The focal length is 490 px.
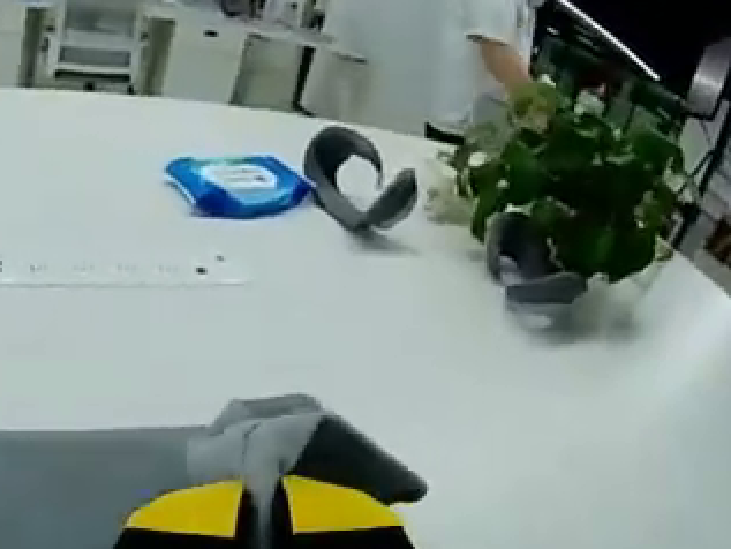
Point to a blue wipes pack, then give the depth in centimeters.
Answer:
(238,185), 58.7 centimeters

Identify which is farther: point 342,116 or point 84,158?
point 342,116

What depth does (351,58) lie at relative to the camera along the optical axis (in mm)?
3000

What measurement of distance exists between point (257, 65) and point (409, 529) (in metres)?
3.942

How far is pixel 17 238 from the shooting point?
1.253ft

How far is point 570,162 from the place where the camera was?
622 millimetres

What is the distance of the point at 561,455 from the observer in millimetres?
417

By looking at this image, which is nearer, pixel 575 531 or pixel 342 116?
pixel 575 531

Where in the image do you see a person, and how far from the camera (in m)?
(501, 19), 1.311 m

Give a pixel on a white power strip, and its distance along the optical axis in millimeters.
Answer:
(100, 268), 401 millimeters

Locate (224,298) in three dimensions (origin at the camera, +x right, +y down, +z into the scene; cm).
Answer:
(-12.8, 2.3, 43.4)

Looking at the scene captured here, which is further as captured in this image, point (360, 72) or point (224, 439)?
point (360, 72)

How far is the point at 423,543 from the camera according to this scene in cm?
29.3

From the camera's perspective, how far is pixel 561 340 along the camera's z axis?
0.610 m

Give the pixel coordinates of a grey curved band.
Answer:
(360,176)

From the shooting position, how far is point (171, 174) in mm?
573

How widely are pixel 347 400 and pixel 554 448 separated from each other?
212mm

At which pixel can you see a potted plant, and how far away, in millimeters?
(575, 169), 615 millimeters

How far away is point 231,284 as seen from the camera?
457 mm

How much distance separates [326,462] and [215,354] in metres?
0.270

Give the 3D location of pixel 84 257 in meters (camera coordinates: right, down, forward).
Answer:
(-0.262, -0.015, 0.405)

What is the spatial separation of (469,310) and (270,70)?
370.0cm
